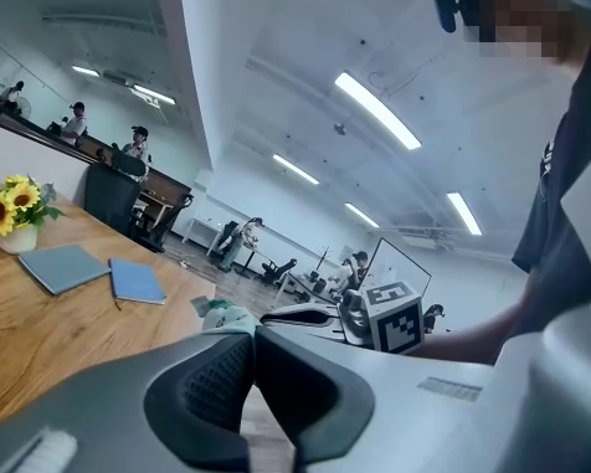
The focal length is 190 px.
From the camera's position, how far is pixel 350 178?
14.725ft

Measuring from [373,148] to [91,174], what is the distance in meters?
3.89

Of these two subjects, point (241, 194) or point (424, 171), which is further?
point (241, 194)

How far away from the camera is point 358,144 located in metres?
3.33

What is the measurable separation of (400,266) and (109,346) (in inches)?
104.85

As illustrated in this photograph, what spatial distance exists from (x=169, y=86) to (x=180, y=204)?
11.250ft

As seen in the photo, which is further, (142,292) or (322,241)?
(322,241)

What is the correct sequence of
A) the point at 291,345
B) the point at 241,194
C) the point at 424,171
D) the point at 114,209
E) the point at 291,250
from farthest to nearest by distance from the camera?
1. the point at 291,250
2. the point at 241,194
3. the point at 424,171
4. the point at 114,209
5. the point at 291,345

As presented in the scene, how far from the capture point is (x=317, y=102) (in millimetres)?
2711

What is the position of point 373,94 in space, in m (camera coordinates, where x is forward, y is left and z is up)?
(1.605, -0.832, 1.390)

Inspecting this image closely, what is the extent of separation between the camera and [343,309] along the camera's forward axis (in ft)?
0.84

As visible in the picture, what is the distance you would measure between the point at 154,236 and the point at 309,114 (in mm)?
3136

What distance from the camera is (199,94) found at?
5.359ft

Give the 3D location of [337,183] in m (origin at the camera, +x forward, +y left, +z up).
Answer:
(4.959, -1.129, 1.410)

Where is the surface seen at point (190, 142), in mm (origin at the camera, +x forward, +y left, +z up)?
(4067, 2647, 2511)

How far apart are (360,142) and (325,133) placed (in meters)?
0.66

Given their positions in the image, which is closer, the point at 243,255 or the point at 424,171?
the point at 424,171

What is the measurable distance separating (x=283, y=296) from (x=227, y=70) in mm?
4616

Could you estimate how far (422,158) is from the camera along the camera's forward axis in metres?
2.92

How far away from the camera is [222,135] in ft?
11.61

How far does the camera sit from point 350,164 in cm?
398.7

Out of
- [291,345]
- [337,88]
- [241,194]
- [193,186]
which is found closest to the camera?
[291,345]

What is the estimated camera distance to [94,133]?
2.60 metres
